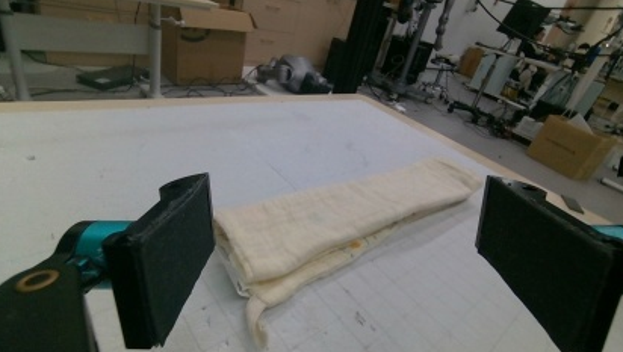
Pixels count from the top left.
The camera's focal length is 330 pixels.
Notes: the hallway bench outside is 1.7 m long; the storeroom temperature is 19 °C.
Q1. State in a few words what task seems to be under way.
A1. Folding or picking up a cloth

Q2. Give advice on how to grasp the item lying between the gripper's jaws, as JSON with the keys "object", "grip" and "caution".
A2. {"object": "folded cream cloth", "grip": "pinch all the layers together", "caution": "lift slowly so that it does not unfold"}

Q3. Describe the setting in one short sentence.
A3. It is a cluttered lab or workshop with a white-topped table, cardboard boxes and equipment on stands.

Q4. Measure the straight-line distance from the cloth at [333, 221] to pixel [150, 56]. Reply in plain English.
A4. The cloth at [333, 221] and pixel [150, 56] are 1878 millimeters apart.

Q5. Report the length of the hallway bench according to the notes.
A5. 1.7 m

